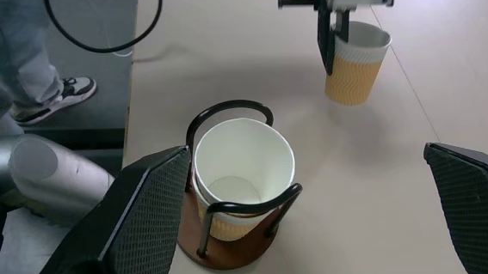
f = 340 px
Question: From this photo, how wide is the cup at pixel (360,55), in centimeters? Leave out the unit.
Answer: 5.5

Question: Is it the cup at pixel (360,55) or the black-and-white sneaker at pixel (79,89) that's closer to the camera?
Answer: cup

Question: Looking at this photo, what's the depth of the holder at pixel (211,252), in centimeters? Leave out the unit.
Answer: 30.4

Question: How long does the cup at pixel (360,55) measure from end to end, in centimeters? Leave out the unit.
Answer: 10.3

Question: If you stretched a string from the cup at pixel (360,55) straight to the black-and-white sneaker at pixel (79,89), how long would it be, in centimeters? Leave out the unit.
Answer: 107.4

